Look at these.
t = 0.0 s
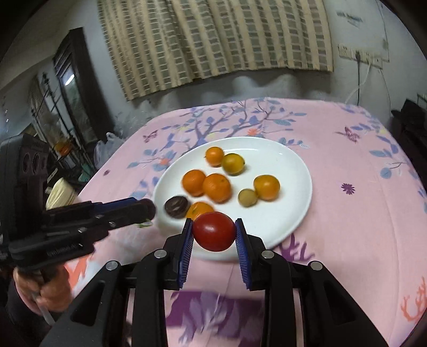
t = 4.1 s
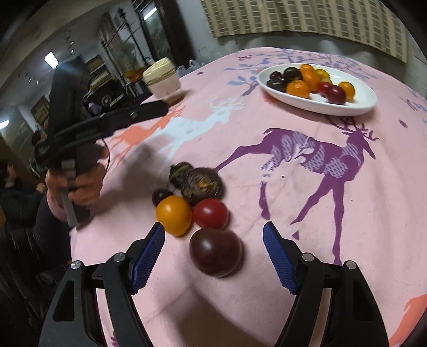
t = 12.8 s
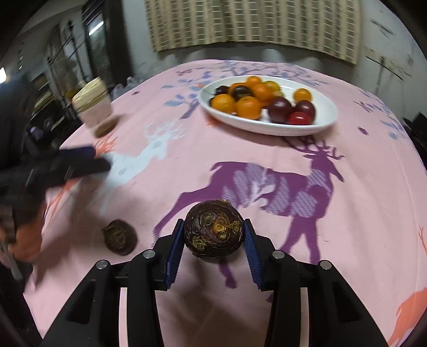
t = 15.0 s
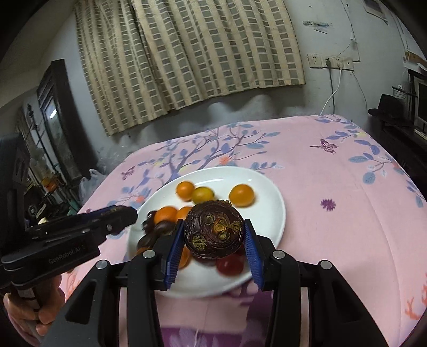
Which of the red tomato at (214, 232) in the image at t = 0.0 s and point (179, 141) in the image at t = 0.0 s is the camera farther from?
Point (179, 141) in the image at t = 0.0 s is further.
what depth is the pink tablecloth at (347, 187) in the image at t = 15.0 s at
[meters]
It's 0.217 m away.
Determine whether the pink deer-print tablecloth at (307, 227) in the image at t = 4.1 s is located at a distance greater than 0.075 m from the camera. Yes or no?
Yes.
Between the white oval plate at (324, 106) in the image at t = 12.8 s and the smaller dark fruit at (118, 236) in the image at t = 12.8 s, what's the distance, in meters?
About 0.375 m.
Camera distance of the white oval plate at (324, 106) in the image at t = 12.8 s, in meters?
Around 0.240 m.
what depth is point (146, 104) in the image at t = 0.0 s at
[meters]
Looks like 1.153 m.
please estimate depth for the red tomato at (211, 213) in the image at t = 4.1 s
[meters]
0.140 m.
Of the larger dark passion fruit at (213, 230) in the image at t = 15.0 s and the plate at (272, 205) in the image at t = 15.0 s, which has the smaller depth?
The larger dark passion fruit, by the look of it.
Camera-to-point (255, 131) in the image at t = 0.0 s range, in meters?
0.384 m from the camera.
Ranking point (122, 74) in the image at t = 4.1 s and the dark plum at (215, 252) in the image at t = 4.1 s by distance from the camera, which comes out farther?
Point (122, 74) in the image at t = 4.1 s sits farther back.
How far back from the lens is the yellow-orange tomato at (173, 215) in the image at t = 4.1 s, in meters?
0.143 m.
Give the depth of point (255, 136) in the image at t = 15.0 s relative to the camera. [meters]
It's about 0.468 m away.
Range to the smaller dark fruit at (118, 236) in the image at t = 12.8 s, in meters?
It's 0.126 m away.
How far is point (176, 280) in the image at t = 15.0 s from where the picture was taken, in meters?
0.184 m or so.
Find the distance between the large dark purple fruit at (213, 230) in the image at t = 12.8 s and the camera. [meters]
Around 0.103 m.
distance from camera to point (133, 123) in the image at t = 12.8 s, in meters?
Close to 0.293 m.
